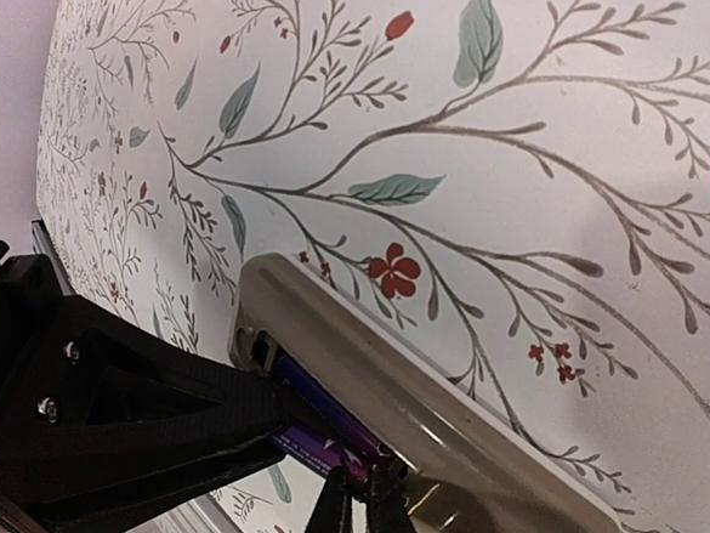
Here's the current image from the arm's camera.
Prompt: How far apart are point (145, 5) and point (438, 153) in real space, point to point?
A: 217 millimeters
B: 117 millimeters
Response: A

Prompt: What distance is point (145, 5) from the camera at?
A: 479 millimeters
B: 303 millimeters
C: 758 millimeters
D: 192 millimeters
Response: D

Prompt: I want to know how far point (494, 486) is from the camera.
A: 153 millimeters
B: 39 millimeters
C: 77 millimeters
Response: C

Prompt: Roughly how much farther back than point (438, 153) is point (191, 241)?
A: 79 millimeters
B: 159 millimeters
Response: A

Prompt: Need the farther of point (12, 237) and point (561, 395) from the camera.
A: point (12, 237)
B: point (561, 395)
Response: A

